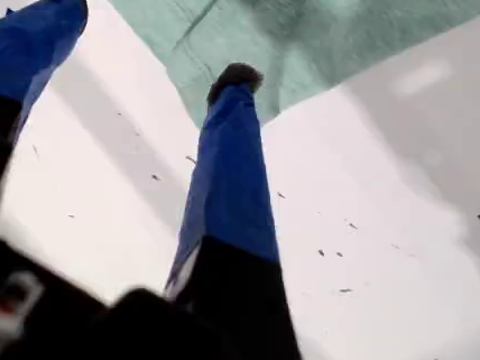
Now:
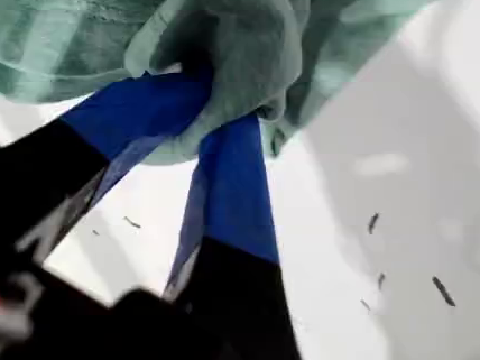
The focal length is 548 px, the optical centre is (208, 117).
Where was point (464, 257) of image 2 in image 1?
out of view
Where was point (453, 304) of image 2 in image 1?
out of view
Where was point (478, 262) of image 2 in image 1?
out of view
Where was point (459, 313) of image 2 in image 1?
out of view
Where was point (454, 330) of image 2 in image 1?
out of view
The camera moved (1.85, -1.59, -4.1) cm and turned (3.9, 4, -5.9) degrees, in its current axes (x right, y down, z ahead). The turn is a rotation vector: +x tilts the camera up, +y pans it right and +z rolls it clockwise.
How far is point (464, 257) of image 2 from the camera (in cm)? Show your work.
In image 1: out of view, so can't triangulate
Depth ≈ 22.7 cm
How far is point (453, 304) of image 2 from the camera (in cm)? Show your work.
In image 1: out of view, so can't triangulate
Depth ≈ 24.1 cm
